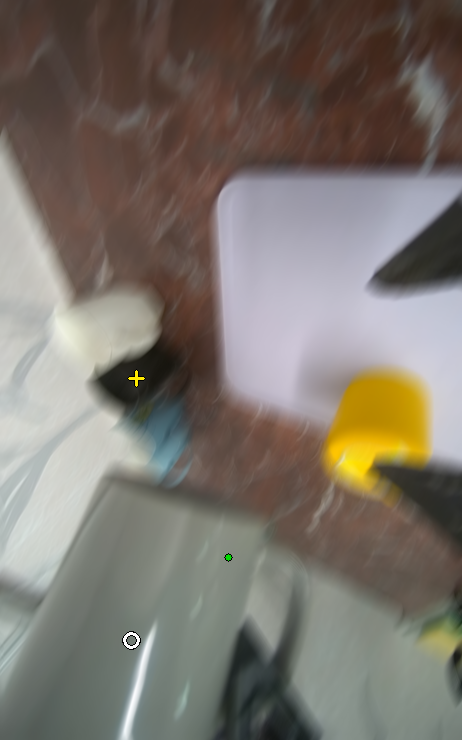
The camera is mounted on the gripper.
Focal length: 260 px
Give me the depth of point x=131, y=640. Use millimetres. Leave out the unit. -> 88
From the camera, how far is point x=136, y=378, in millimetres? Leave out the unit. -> 371
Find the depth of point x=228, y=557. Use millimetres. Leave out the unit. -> 106
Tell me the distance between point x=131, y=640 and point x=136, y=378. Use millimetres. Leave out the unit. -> 312
